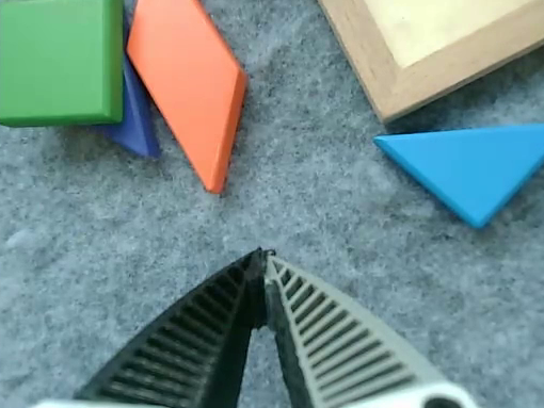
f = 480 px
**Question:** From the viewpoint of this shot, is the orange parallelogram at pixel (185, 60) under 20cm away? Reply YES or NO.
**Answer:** YES

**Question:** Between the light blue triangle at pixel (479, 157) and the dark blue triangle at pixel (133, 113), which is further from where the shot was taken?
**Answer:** the dark blue triangle

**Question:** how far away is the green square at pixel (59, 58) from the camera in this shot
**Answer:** 12.9cm

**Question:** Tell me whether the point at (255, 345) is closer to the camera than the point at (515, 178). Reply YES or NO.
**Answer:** NO

